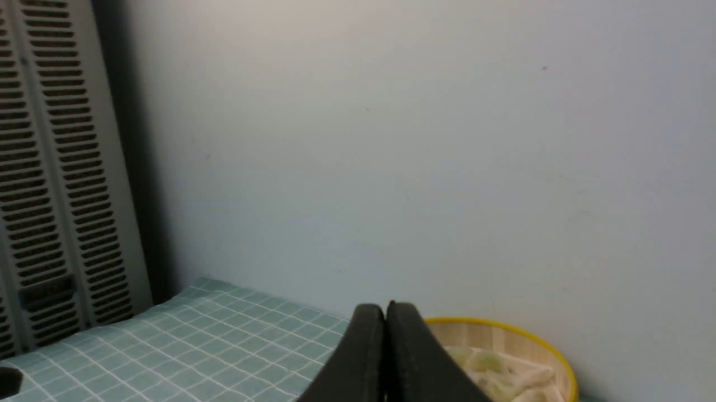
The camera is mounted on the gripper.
distance camera the louvred grey panel seen at column 50, row 167
(in cm) Roughly is fine. Don't use digits.
Ninety-two centimetres.
Depth of the spot at column 552, row 249 from the viewer, in cm? Roughly is fine. Don't use digits.
Sixty-three centimetres.
ok so the spot at column 396, row 363 and the spot at column 293, row 292, which one is further away from the camera in this shot
The spot at column 293, row 292.
camera to the basket seen at column 503, row 341 distance pls
(in cm) Roughly is fine. Don't use digits.
Sixty-eight centimetres.
Tell me whether the spot at column 302, row 63 is closer to the camera than the spot at column 439, row 42.
No.
